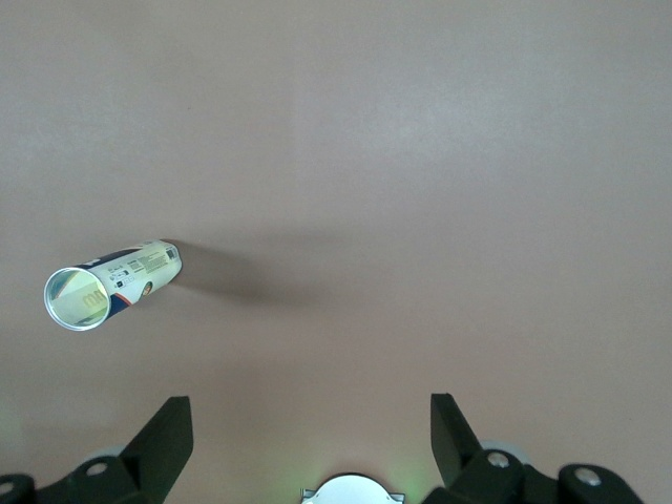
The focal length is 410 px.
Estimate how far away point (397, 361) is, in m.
0.670
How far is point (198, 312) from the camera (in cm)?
67.3
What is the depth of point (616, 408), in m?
0.663
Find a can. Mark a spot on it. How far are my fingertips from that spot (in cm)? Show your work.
Where the fingertips would meet: pixel (311, 401), depth ≈ 16.4 cm
Can: pixel (87, 293), depth ≈ 51.2 cm
Forward = object depth - fingertip depth = 51.2 - 16.4 = 34.8 cm
Right of the fingertips ≈ -30.8 cm
Down from the fingertips ≈ -0.9 cm
Total distance = sqrt(forward^2 + right^2 + down^2) = sqrt(34.8^2 + (-30.8)^2 + (-0.9)^2) = 46.5 cm
